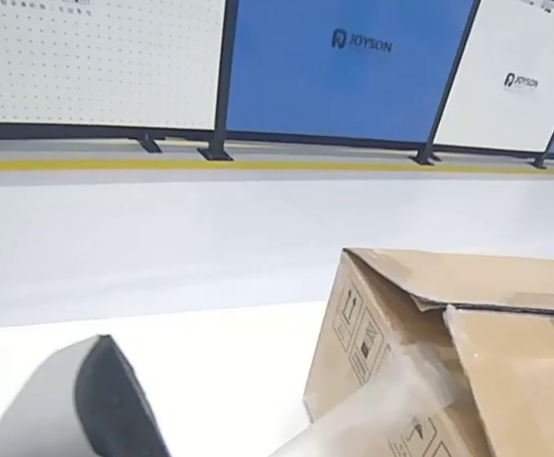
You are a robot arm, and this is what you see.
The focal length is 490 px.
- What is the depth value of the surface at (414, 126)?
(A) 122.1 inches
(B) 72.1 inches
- A
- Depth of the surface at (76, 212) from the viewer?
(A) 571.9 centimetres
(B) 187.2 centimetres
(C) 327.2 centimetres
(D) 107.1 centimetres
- B
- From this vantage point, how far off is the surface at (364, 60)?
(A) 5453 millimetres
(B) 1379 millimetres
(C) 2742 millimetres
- C
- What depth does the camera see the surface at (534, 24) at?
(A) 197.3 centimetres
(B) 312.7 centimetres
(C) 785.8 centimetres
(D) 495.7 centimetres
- B
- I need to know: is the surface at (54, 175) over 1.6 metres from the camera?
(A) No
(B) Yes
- B
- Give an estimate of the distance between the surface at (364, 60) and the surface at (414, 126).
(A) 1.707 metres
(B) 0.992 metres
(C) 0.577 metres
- C
